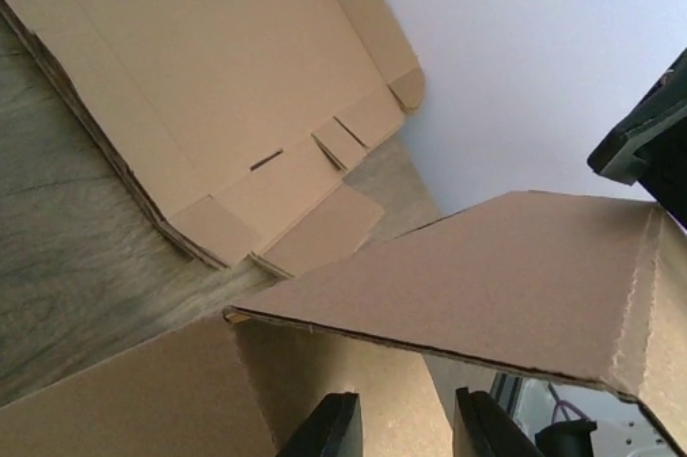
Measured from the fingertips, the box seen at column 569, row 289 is 3.8cm away.
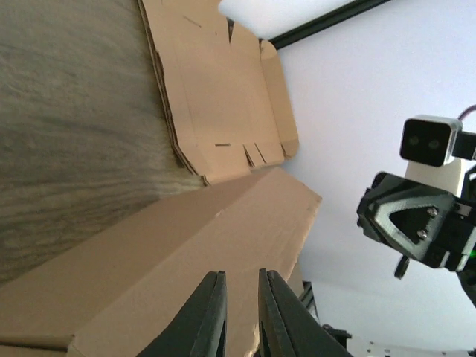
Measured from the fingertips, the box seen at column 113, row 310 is 6.6cm away.
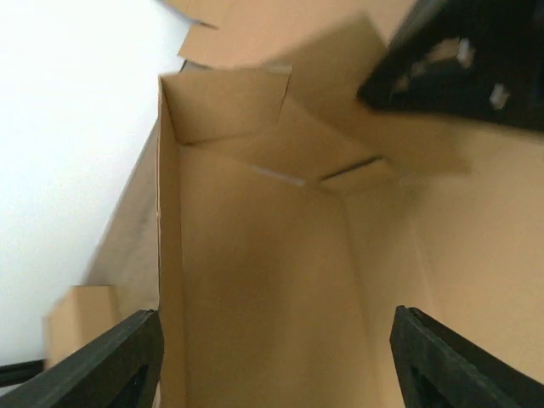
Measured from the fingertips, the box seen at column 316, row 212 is 18.6cm away.
